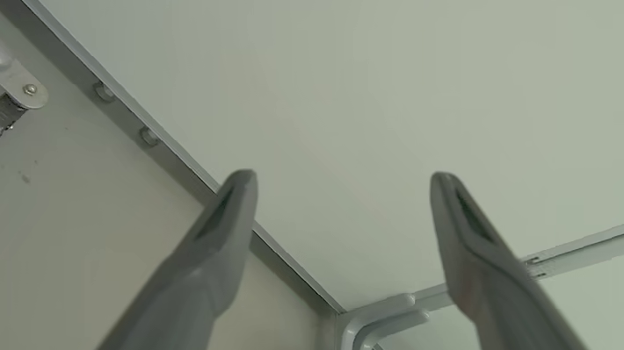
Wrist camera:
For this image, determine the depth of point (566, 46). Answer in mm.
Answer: I'd estimate 540 millimeters.
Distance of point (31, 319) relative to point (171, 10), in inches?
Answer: approx 16.5 inches
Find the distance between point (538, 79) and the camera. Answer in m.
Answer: Maybe 0.576 meters.
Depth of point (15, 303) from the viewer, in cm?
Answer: 49.3 centimeters.
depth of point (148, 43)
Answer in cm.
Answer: Looks like 60.4 centimeters.
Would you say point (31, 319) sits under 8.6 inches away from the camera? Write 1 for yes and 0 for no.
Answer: 0
